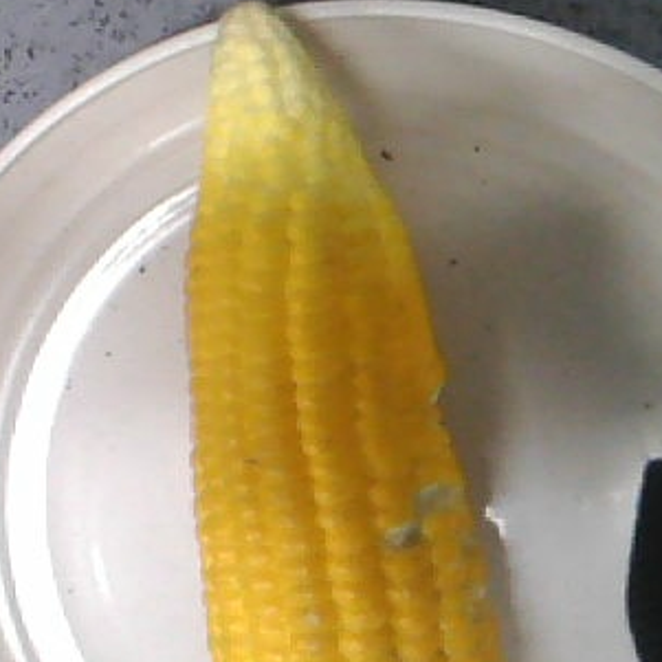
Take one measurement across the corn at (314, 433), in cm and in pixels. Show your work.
Physical span ~ 3.9 cm
Endpoints: (197, 452), (438, 414)
Span in pixels = sqrt((438 - 197)**2 + (452 - 414)**2) = 244 px
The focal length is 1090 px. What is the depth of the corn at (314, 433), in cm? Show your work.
Depth = focal length * physical span / span in pixels = 1090 * 3.9 / 244 = 17.4 cm
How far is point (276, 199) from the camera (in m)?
0.17
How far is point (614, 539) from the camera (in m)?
0.20
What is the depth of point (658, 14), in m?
0.20
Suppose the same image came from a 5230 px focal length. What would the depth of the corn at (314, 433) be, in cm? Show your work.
Depth = focal length * physical span / span in pixels = 5230 * 3.9 / 244 = 83.6 cm
